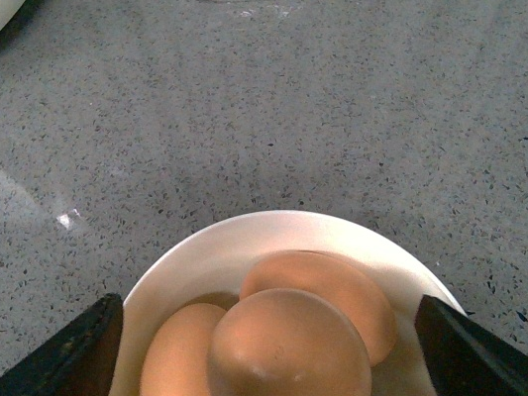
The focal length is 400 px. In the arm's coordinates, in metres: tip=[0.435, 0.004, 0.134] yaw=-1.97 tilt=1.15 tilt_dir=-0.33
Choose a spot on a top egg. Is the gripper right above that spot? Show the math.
Top egg: at (290, 366)
Going straight down, the gripper lands at: (262, 307)
Gap right in the image ≈ 0.006 m
Gap up in the image ≈ -0.017 m
Image right, in the arm's axes = (cos(yaw), sin(yaw)) = (cos(-1.97), sin(-1.97)) = (-0.389, -0.921)
Image up, in the arm's axes = (-sin(yaw), cos(yaw)) = (0.921, -0.389)
Move = gap right · image right + gap up · image up = 0.006 · (-0.389, -0.921) + (-0.017) · (0.921, -0.389) = (-0.018, 0.001) m
Goal = tip + move = (0.435, 0.004) + (-0.018, 0.001) = (0.417, 0.005) m
Length of the move = √((-0.018)² + 0.001²) = 0.018 m
Lined up (within 0.02 m)? 0.018 < 0.02, so yes
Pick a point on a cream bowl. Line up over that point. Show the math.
Cream bowl: at (201, 263)
Going straight down, the gripper lands at: (262, 307)
Gap right in the image ≈ -0.023 m
Gap up in the image ≈ 0.029 m
Image right, in the arm's axes = (cos(yaw), sin(yaw)) = (cos(-1.97), sin(-1.97)) = (-0.389, -0.921)
Image up, in the arm's axes = (-sin(yaw), cos(yaw)) = (0.921, -0.389)
Move = gap right · image right + gap up · image up = -0.023 · (-0.389, -0.921) + 0.029 · (0.921, -0.389) = (0.036, 0.010) m
Goal = tip + move = (0.435, 0.004) + (0.036, 0.010) = (0.471, 0.014) m
Length of the move = √(0.036² + 0.010²) = 0.037 m
Lined up before the move (within 0.02 m)? 0.037 ≥ 0.02, so no
